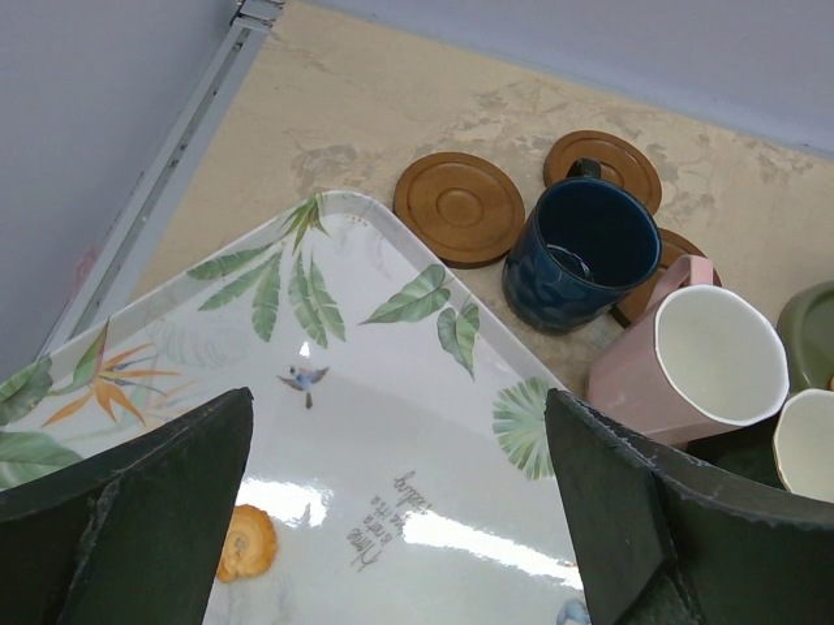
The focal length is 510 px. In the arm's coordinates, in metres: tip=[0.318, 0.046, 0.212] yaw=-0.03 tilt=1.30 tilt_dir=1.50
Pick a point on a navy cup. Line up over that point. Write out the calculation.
Navy cup: pixel (587, 248)
Where the gripper would land: (361, 488)
Offset right in the image ≈ 0.162 m
Offset up in the image ≈ 0.177 m
Image right, in the arm's axes = (cos(yaw), sin(yaw)) = (cos(-0.03), sin(-0.03)) = (1.000, -0.030)
Image up, in the arm's axes = (-sin(yaw), cos(yaw)) = (0.030, 1.000)
Move = offset right × image right + offset up × image up = 0.162 × (1.000, -0.030) + 0.177 × (0.030, 1.000) = (0.167, 0.172) m
Goal = tip + move = (0.318, 0.046) + (0.167, 0.172) = (0.485, 0.218) m
Length of the move = √(0.167² + 0.172²) = 0.240 m
Lined up before the move (within 0.02 m)? 0.240 ≥ 0.02, so no
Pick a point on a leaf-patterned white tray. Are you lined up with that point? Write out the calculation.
Leaf-patterned white tray: pixel (400, 469)
Where the gripper would land: (361, 488)
Offset right in the image ≈ 0.024 m
Offset up in the image ≈ 0.013 m
Image right, in the arm's axes = (cos(yaw), sin(yaw)) = (cos(-0.03), sin(-0.03)) = (1.000, -0.030)
Image up, in the arm's axes = (-sin(yaw), cos(yaw)) = (0.030, 1.000)
Move = offset right × image right + offset up × image up = 0.024 × (1.000, -0.030) + 0.013 × (0.030, 1.000) = (0.024, 0.012) m
Goal = tip + move = (0.318, 0.046) + (0.024, 0.012) = (0.342, 0.058) m
Length of the move = √(0.024² + 0.012²) = 0.027 m
Lined up (within 0.02 m)? 0.027 ≥ 0.02, so no
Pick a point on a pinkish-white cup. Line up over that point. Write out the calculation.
Pinkish-white cup: pixel (696, 370)
Where the gripper would land: (361, 488)
Offset right in the image ≈ 0.203 m
Offset up in the image ≈ 0.066 m
Image right, in the arm's axes = (cos(yaw), sin(yaw)) = (cos(-0.03), sin(-0.03)) = (1.000, -0.030)
Image up, in the arm's axes = (-sin(yaw), cos(yaw)) = (0.030, 1.000)
Move = offset right × image right + offset up × image up = 0.203 × (1.000, -0.030) + 0.066 × (0.030, 1.000) = (0.205, 0.060) m
Goal = tip + move = (0.318, 0.046) + (0.205, 0.060) = (0.523, 0.106) m
Length of the move = √(0.205² + 0.060²) = 0.214 m
Lined up before the move (within 0.02 m)? 0.214 ≥ 0.02, so no
